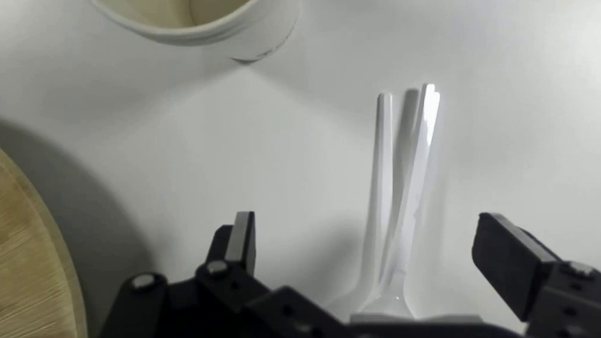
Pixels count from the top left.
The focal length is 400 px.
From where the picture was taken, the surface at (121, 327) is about 3.4 in away.
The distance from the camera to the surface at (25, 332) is 9.4 in.
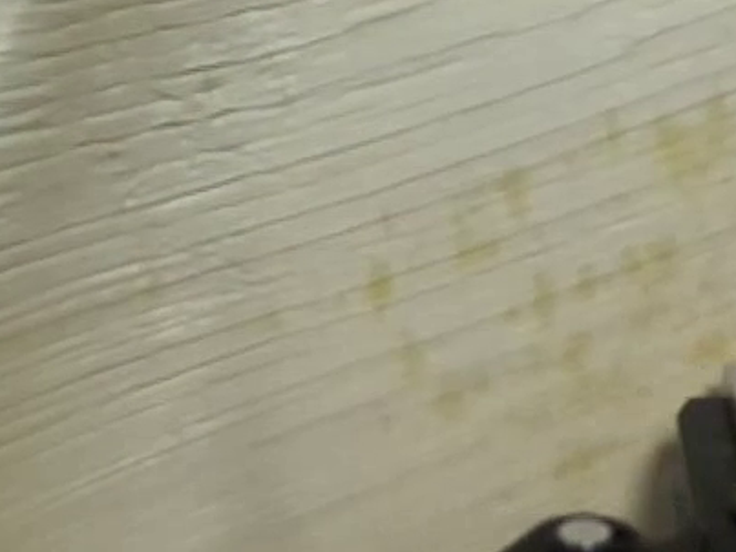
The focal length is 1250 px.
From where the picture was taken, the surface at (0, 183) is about 6.4 in away.
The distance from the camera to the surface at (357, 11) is 6.8 in.
